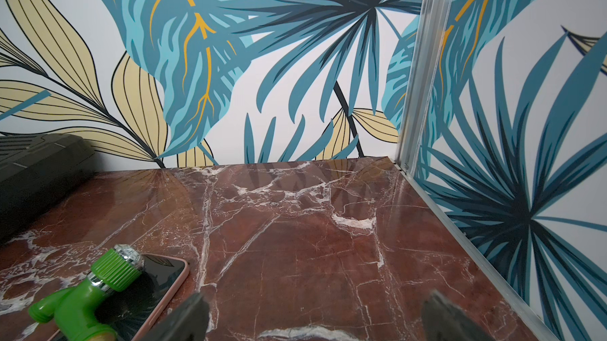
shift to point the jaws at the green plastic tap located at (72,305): 21.8 centimeters left and 10.0 centimeters down
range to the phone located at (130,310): 22.2 centimeters
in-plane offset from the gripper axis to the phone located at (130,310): 18.2 centimeters left and 12.2 centimeters down
